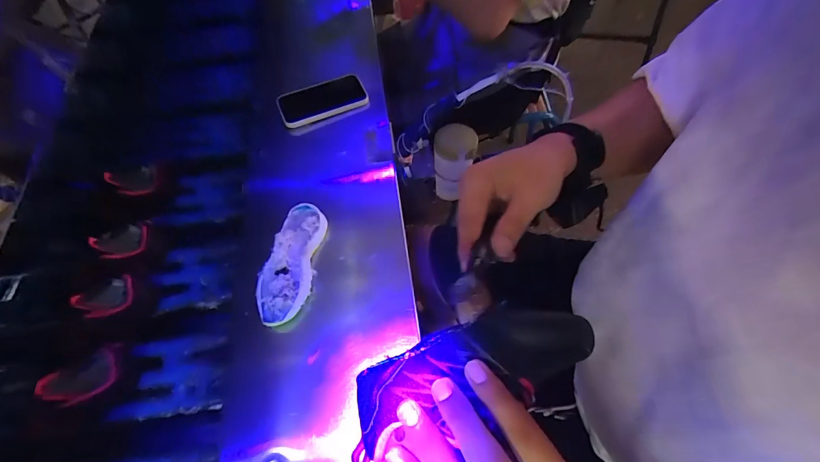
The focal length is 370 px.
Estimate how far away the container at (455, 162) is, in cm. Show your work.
Edge pixels: (459, 124), (445, 200)
Actual span ≈ 14.2 cm
Span in the image = √((459 − 445)² + (200 − 124)²) = 77 px
Distance from the camera = focal length × actual span / span in the image = 370 × 14.2 / 77 = 68.2 cm
